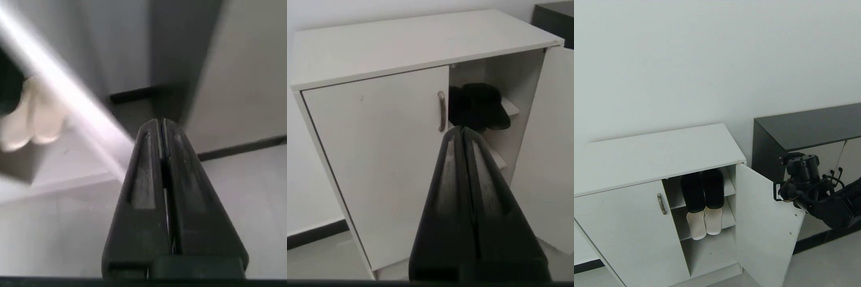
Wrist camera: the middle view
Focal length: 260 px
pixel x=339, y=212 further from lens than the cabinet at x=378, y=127 Yes.
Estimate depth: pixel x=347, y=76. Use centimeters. 44.1
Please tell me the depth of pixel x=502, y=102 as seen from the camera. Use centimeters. 81.7
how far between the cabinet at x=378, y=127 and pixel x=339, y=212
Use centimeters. 70.2
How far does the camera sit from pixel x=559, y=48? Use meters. 0.585
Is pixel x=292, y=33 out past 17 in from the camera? Yes.
